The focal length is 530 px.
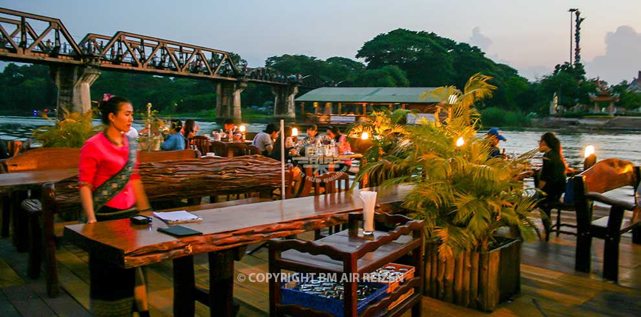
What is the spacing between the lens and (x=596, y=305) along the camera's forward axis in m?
3.70

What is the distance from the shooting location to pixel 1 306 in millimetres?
3582

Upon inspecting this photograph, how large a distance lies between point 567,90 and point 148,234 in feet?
229

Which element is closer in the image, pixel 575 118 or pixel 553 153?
pixel 553 153

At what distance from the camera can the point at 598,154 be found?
2867 centimetres

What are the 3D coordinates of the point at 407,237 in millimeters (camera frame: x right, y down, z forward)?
(504, 455, 3049)

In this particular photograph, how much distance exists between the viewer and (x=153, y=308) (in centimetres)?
360

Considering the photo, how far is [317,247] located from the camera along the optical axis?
2.34 meters

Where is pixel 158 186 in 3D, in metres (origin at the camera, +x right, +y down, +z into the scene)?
(-1.45, 0.25, 4.75)

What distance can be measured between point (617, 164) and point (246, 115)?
2977 inches

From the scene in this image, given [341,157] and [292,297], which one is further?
[341,157]

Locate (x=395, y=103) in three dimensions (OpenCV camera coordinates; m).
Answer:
(6.57, -4.81, 46.31)

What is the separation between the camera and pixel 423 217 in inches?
148

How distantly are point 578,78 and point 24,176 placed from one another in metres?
72.5

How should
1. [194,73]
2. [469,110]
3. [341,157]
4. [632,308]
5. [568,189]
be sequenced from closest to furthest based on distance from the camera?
[632,308] → [469,110] → [568,189] → [341,157] → [194,73]

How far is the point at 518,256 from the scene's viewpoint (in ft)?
12.5

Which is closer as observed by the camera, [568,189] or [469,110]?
[469,110]

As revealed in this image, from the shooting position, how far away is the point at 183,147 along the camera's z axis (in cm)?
841

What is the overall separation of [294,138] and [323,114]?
3635cm

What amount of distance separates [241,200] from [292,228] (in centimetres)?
211

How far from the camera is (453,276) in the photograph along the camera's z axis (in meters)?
3.63

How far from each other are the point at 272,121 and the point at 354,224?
217ft

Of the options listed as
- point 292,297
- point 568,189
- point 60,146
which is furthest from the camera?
point 60,146
